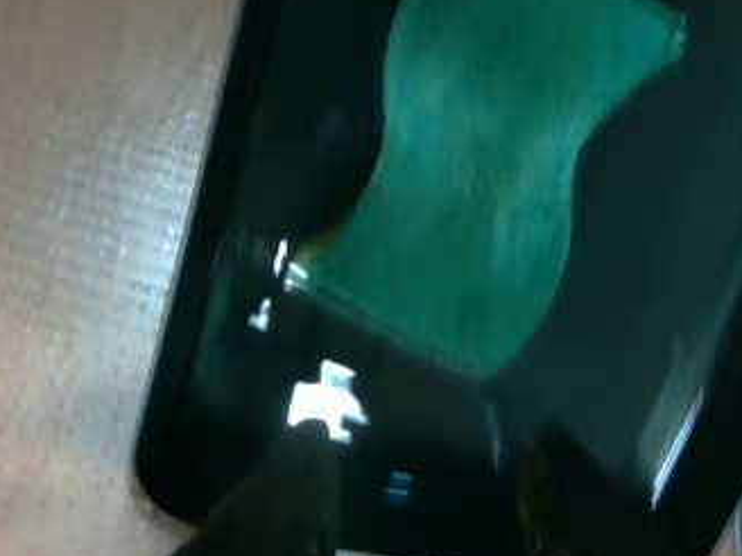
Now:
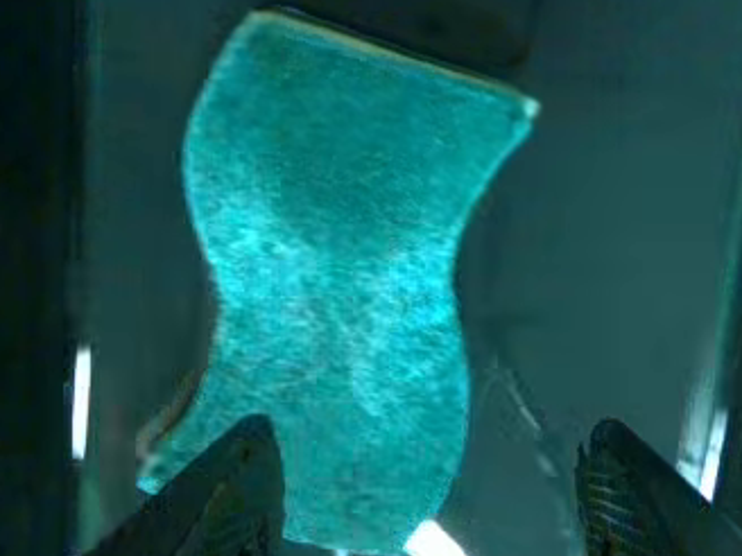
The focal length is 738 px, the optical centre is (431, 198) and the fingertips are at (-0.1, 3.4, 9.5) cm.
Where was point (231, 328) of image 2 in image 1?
[398, 170]
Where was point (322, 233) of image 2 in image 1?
[499, 104]
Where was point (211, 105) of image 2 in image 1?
out of view
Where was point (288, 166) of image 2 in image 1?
[486, 39]
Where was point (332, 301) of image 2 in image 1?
[492, 162]
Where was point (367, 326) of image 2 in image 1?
[513, 188]
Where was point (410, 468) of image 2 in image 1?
[512, 313]
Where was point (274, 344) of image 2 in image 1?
[432, 189]
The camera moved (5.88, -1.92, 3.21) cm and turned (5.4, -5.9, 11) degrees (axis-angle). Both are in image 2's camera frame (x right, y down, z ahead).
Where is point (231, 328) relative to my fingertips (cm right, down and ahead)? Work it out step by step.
Same point in image 1: (398, 170)
Lens distortion: small
With the camera's turn undone = (398, 170) rotated by (-5.4, 5.9, -11) degrees = (476, 239)
Disparity in x = 476 - 231 = 245 px
Pixels from centre = 476 - 431 = 45 px
Depth = (focal length * move right - pixels from centre * move ahead) / disparity = (738 * 5.88 - 45 * 3.21) / 245 = (4339.44 - 144.45) / 245 = 4194.99 / 245 = 17.1 cm
Right of the camera = (x - centre x) * depth / focal length = (231 - 431) * 17.1 / 738 = -4.6 cm
Down from the camera = (y - centre y) * depth / focal length = (328 - 198) * 17.1 / 738 = 3.0 cm
Offset = (right, down, depth) - fingertips = (-4.6, 3.0, 17.1) - (-0.1, 3.4, 9.5) = (-4.5, -0.4, 7.6) cm
Between the fingers? no
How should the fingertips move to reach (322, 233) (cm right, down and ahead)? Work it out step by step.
Same point in image 1: (499, 104)
Lens distortion: small
With the camera's turn undone = (499, 104) rotated by (-5.4, 5.9, -11) degrees = (563, 154)
Disparity in x = 563 - 322 = 241 px
Pixels from centre = 563 - 431 = 132 px
Depth = (focal length * move right - pixels from centre * move ahead) / disparity = (738 * 5.88 - 132 * 3.21) / 241 = (4339.44 - 423.72) / 241 = 3915.72 / 241 = 16.2 cm
Right of the camera = (x - centre x) * depth / focal length = (322 - 431) * 16.2 / 738 = -2.4 cm
Down from the camera = (y - centre y) * depth / focal length = (233 - 198) * 16.2 / 738 = 0.8 cm
Offset = (right, down, depth) - fingertips = (-2.4, 0.8, 16.2) - (-0.1, 3.4, 9.5) = (-2.3, -2.6, 6.7) cm
Between the fingers? no
